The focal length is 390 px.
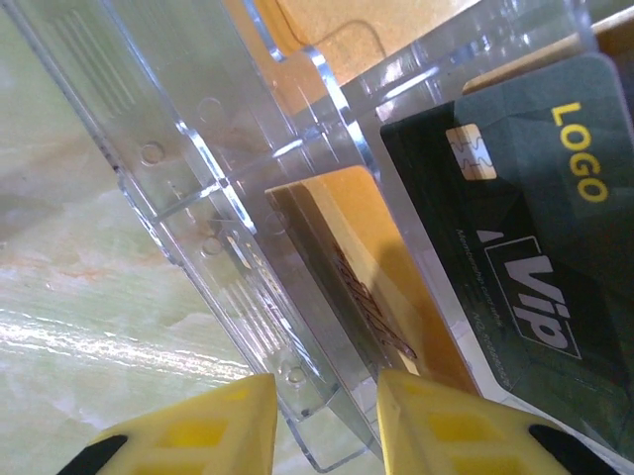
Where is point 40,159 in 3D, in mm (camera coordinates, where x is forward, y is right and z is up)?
(122, -89, 25)

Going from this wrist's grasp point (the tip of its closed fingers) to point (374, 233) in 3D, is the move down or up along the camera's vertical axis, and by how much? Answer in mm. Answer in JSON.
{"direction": "up", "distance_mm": 37}

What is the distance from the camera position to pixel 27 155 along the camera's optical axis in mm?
121

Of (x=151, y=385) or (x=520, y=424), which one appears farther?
(x=151, y=385)

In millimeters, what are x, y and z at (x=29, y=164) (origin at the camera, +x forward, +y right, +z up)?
(122, -93, 23)

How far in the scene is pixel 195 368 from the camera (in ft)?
0.476

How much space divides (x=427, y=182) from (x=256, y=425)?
0.062 m

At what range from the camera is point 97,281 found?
0.132 meters

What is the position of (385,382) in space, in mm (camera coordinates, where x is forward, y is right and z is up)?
(83, 14, -31)

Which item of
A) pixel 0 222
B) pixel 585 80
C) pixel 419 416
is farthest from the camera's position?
pixel 0 222

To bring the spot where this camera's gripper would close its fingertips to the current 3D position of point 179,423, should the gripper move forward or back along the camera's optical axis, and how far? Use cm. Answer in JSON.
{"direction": "back", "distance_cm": 2.3}

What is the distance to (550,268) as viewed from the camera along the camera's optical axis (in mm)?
71

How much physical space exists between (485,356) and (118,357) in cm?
12.5

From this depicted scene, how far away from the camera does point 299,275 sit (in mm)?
145

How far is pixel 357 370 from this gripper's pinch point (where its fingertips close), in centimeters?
6.9

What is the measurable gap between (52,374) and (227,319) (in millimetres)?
64

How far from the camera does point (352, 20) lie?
0.216 feet

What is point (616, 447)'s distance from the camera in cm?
8.6

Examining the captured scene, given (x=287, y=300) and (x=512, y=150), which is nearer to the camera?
(x=512, y=150)

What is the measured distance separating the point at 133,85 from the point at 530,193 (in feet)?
0.390

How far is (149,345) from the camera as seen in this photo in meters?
0.140

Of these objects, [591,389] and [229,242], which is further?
[229,242]

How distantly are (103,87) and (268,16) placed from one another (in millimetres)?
75

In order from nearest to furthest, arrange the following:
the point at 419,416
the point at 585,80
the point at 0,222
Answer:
the point at 585,80, the point at 419,416, the point at 0,222

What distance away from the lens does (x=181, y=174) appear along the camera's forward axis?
0.131 m

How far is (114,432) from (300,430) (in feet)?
0.354

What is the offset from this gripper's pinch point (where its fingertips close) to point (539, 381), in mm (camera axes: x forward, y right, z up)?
(4, 54, 0)
